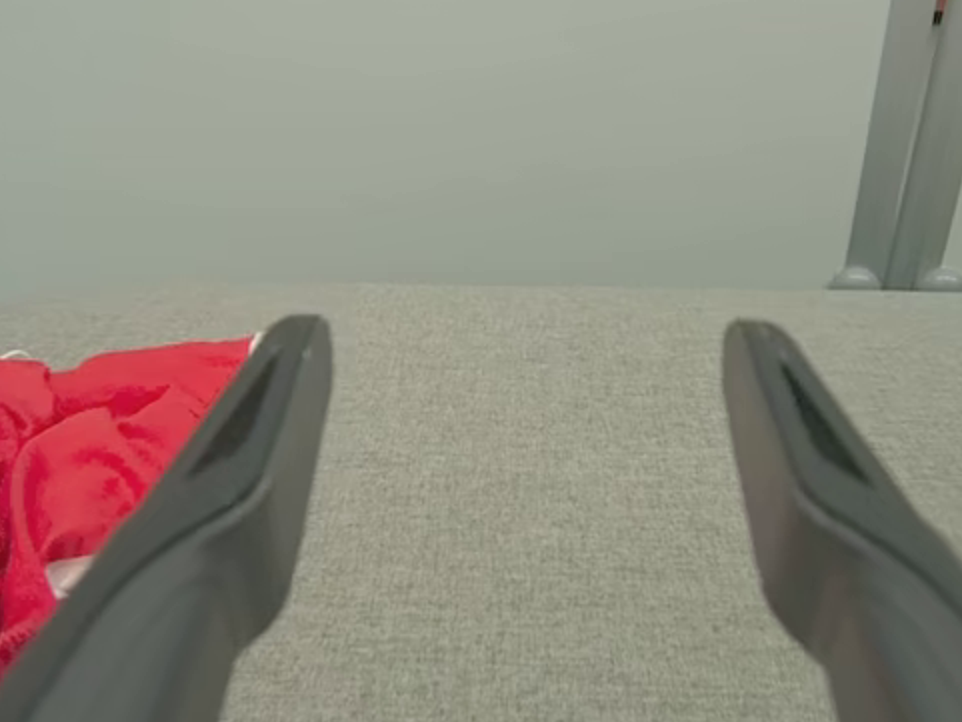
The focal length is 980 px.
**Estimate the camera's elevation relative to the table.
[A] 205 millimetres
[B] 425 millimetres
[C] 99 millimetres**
[A] 205 millimetres

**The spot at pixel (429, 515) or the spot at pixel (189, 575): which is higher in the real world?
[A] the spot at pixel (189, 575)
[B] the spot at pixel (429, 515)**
[A] the spot at pixel (189, 575)

